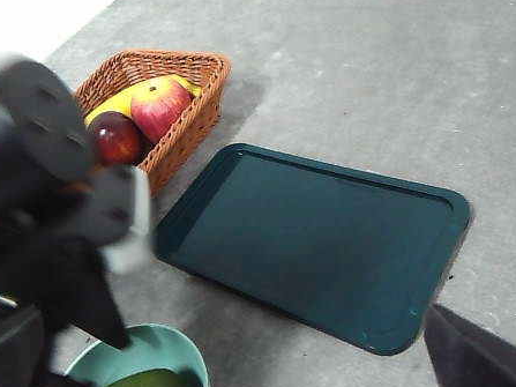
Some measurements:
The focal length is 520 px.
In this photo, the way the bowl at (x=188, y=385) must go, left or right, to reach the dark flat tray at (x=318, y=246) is right.
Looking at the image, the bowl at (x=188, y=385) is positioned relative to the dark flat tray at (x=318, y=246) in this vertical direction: down.
